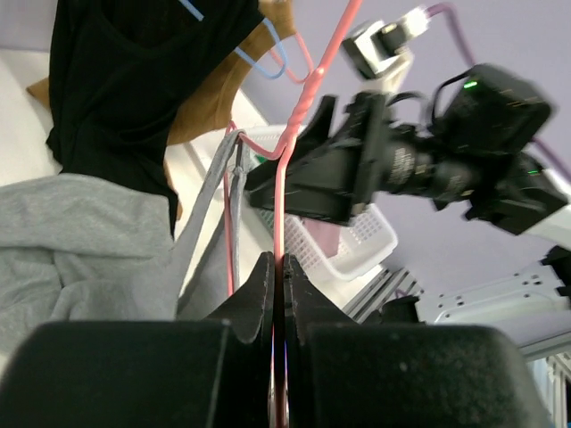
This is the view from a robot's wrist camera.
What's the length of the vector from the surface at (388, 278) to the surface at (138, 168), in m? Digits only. 0.626
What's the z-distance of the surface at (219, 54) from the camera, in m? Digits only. 0.424
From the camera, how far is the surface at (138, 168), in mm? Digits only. 565
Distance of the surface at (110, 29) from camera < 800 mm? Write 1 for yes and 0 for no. 1
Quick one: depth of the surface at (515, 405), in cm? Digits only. 3.0
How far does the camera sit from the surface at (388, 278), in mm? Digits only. 867
